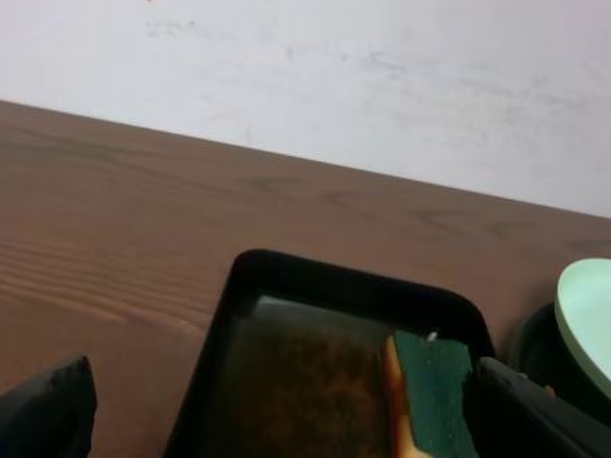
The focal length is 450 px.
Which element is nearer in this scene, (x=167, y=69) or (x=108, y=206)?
(x=108, y=206)

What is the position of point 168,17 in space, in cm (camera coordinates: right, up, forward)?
(-15.3, 23.7, 48.8)

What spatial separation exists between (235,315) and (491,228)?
1.154ft

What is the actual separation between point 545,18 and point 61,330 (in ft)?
1.81

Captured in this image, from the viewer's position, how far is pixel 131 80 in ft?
1.73

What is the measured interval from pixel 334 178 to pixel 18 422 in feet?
1.67

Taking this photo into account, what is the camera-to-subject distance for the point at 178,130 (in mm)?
560

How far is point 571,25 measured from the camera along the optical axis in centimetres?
49.3

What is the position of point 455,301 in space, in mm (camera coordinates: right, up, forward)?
(111, -54, 340)

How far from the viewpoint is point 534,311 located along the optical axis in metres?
0.42

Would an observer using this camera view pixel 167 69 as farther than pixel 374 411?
Yes

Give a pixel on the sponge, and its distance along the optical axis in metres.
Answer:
(432, 400), 0.270 metres

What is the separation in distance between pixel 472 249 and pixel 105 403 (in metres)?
0.39

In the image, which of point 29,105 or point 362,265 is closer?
point 362,265

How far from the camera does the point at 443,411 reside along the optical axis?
0.27 meters

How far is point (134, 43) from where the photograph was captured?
0.50 meters

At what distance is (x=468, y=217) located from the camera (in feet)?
1.81

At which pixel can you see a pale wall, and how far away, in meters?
(388, 71), 0.521 meters

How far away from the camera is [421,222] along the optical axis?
517 millimetres
